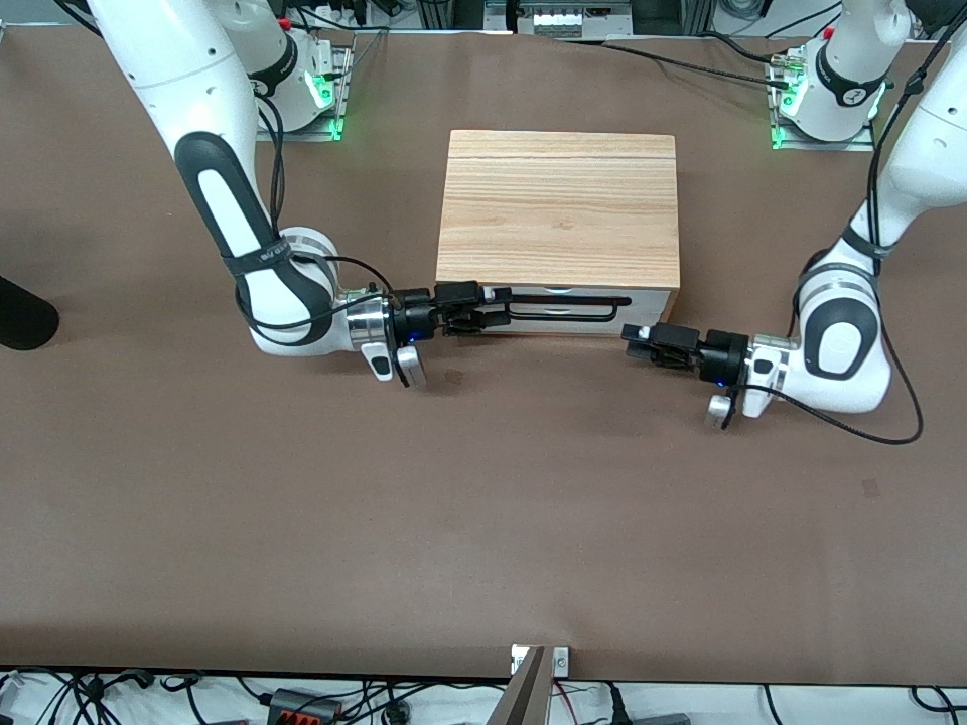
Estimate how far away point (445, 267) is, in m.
0.94
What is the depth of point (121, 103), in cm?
128.6
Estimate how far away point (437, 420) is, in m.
1.08
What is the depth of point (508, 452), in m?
1.07
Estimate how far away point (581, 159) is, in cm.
99.5
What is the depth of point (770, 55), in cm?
129.1
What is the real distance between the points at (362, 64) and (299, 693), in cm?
114.4
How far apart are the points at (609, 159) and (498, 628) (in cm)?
72.4
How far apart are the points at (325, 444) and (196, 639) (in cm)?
33.5
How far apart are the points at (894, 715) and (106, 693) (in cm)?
114.5
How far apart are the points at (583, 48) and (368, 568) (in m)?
1.05
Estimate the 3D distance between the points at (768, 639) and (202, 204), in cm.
94.2
